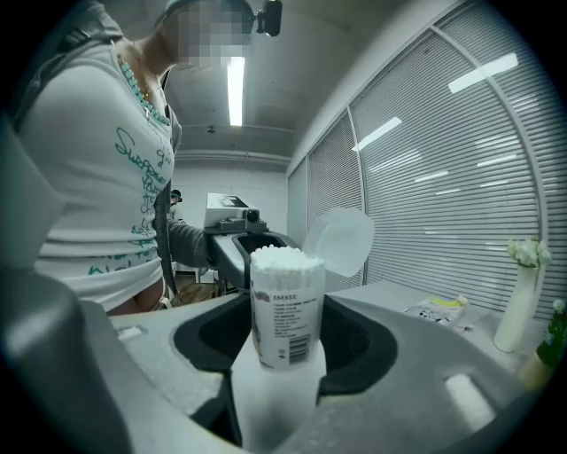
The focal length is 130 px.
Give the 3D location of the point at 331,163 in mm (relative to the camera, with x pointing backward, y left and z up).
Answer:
(-1505, -576, 788)

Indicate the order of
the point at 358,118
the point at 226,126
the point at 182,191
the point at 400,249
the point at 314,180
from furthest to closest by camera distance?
the point at 182,191
the point at 226,126
the point at 314,180
the point at 358,118
the point at 400,249

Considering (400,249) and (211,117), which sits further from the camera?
(211,117)

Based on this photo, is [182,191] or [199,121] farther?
[182,191]

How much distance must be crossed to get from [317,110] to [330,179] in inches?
50.63

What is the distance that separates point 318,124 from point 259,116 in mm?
1592

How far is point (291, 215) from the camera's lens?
2.939m

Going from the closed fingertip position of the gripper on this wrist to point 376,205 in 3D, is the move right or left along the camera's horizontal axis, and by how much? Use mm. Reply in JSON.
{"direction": "right", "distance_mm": 733}

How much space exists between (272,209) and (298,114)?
2244 mm

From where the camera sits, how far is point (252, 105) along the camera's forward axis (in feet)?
6.970

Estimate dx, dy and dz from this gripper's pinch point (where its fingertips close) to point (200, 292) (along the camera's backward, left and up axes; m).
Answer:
(-1.899, 1.479, -1.086)

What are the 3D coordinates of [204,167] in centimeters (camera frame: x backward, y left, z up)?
(-298.6, 208.3, 156.6)

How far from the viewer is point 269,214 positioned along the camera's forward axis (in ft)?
10.412

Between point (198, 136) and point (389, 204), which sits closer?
point (389, 204)

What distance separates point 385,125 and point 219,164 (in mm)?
3522

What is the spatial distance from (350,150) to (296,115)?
2110 mm

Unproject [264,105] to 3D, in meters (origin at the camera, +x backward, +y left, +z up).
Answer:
(-2.183, 0.420, 2.511)

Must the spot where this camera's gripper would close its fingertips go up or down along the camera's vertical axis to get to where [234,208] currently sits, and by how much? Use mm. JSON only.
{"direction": "up", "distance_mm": 83}

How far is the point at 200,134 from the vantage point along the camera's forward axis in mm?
2485

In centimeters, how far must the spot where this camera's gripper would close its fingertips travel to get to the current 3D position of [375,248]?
110.7

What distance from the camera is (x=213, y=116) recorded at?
6.876 ft

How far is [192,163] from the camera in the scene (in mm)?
2913

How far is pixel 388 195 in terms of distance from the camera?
0.821 m

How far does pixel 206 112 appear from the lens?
6.441ft

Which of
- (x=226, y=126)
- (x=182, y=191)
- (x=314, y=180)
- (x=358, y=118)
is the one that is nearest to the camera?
(x=358, y=118)

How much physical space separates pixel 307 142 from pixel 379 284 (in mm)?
2307

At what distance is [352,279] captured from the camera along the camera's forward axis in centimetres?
114.6
